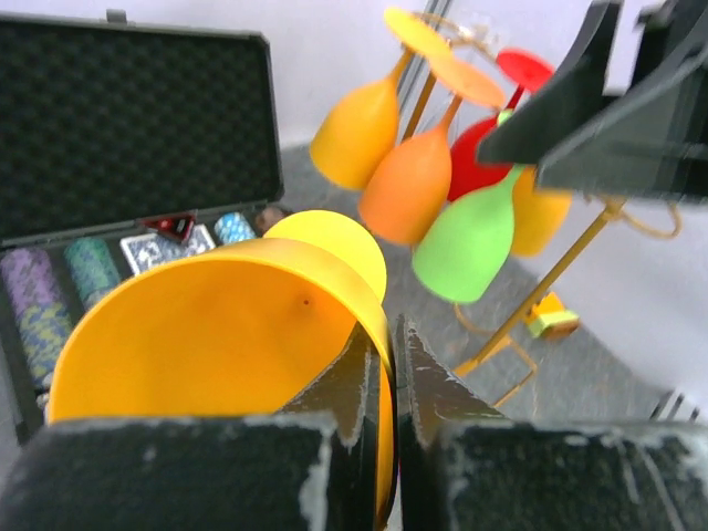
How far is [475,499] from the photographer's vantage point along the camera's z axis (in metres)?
0.030

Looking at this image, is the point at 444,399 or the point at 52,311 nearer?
the point at 444,399

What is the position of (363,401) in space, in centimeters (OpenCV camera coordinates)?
(0.2, 2.4, 8.4)

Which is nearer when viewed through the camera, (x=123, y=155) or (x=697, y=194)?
(x=697, y=194)

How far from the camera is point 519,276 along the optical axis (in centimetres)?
80.6

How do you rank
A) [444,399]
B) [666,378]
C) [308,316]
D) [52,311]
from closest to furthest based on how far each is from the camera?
1. [444,399]
2. [308,316]
3. [52,311]
4. [666,378]

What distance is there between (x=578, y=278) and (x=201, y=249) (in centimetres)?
61.5

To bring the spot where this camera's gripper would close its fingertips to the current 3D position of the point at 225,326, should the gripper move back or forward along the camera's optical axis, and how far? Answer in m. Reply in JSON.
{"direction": "forward", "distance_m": 0.021}

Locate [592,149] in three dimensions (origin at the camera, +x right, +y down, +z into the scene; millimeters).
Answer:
(105, -51, 200)

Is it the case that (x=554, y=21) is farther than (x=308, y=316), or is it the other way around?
(x=554, y=21)

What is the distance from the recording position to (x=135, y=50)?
53.7 cm

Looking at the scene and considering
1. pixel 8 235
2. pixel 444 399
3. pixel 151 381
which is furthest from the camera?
pixel 8 235

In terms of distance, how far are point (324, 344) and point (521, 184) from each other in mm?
392

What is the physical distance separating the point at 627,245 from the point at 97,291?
28.50 inches

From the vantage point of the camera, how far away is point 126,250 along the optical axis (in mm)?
529

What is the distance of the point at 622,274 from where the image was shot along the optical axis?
0.743m

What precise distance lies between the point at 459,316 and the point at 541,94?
0.460 meters

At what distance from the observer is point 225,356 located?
0.171 metres

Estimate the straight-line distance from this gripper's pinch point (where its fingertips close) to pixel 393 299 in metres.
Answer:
0.535

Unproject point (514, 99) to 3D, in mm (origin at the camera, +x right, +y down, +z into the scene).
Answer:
(162, -168, 466)

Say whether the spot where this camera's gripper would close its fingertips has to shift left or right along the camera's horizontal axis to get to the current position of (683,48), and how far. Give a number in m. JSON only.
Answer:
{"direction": "right", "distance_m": 0.128}

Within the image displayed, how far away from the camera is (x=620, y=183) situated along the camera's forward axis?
0.205 m

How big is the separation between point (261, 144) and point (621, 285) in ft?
1.982

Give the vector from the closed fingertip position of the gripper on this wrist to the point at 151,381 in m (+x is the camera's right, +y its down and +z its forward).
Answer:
(-0.075, 0.017, 0.005)

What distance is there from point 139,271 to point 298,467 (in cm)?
53.0

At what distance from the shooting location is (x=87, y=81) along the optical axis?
52.0 cm

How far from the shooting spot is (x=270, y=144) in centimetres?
65.1
